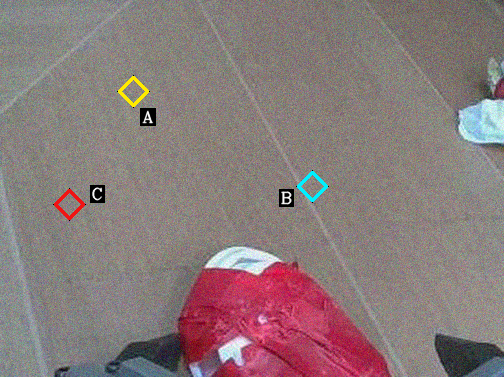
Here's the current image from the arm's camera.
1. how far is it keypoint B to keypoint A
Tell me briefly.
Best guess: 11.2 centimeters.
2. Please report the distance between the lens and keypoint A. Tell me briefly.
30.7 centimeters.
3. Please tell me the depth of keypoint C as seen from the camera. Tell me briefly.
25.1 centimeters from the camera.
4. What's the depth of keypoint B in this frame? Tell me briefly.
29.6 centimeters.
